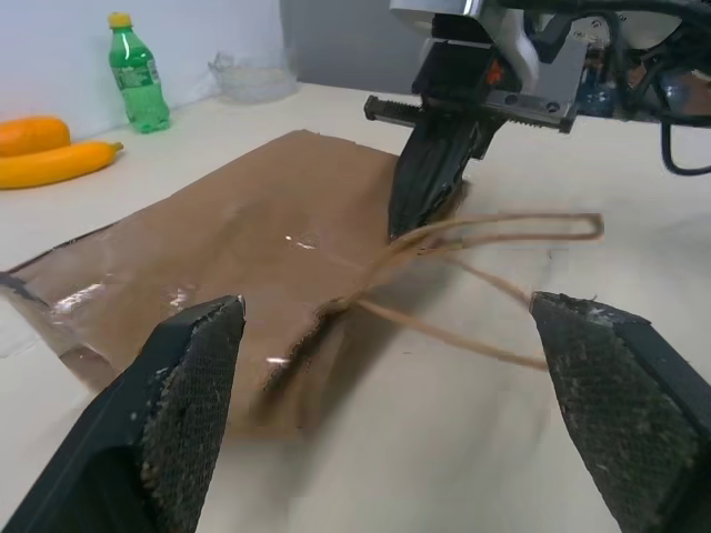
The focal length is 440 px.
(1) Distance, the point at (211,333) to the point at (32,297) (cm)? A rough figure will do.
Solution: about 13 cm
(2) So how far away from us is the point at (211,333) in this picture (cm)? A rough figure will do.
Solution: about 8 cm
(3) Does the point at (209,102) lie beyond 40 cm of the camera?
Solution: yes
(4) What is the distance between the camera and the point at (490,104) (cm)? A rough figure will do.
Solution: about 21 cm
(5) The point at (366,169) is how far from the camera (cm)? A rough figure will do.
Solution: about 25 cm
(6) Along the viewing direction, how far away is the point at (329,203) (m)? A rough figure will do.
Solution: about 0.23 m
